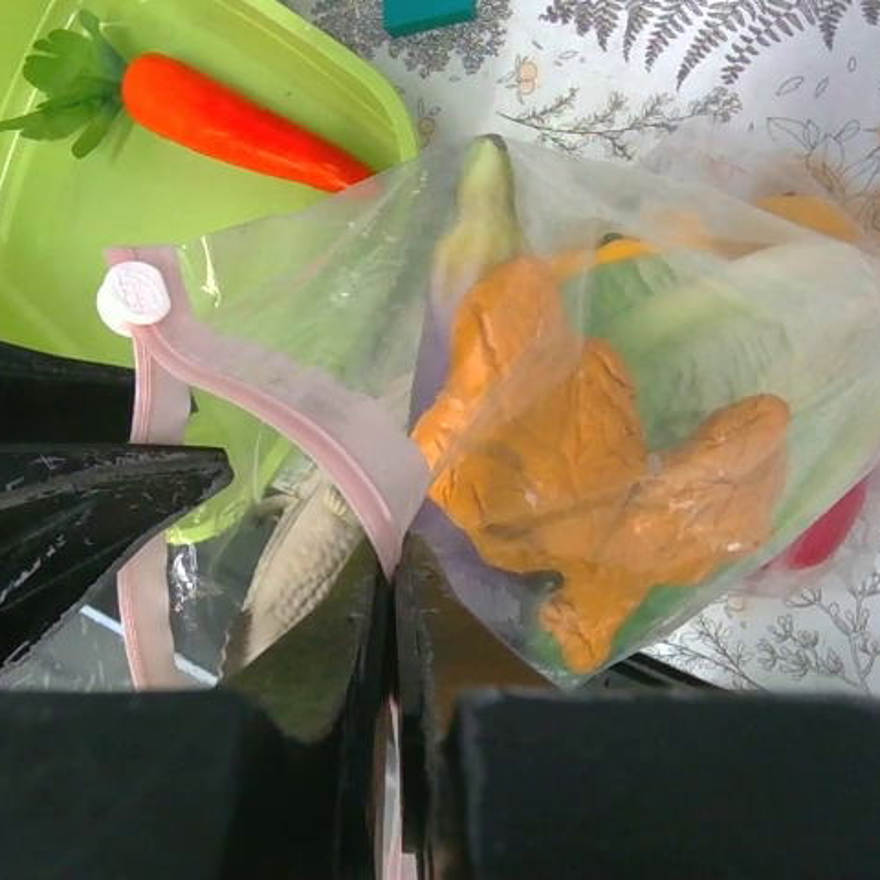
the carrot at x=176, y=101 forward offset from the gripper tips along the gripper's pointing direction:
36.9cm
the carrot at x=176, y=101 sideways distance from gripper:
left by 12.9cm
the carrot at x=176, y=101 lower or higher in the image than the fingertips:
higher
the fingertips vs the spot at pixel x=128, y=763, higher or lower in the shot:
higher
